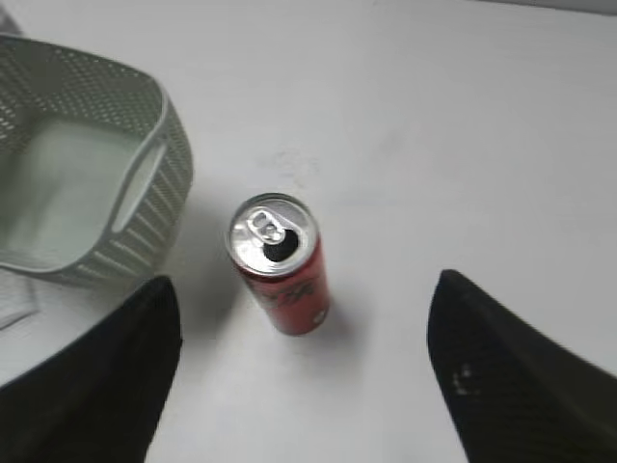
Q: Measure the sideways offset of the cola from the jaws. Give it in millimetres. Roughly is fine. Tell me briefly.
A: Roughly 11 mm left for the cola.
